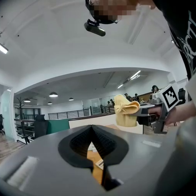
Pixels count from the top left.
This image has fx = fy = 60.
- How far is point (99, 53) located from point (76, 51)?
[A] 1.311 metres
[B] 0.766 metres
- [B] 0.766 metres
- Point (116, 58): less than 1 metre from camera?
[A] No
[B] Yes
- [A] No
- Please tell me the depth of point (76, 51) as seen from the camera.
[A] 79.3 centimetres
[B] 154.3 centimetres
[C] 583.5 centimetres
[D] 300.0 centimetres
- [B] 154.3 centimetres
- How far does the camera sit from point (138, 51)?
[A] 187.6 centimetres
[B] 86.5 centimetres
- [A] 187.6 centimetres
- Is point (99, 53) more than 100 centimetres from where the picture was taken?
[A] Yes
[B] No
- [A] Yes
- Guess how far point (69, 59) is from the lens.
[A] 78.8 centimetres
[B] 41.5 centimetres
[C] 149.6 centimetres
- [C] 149.6 centimetres
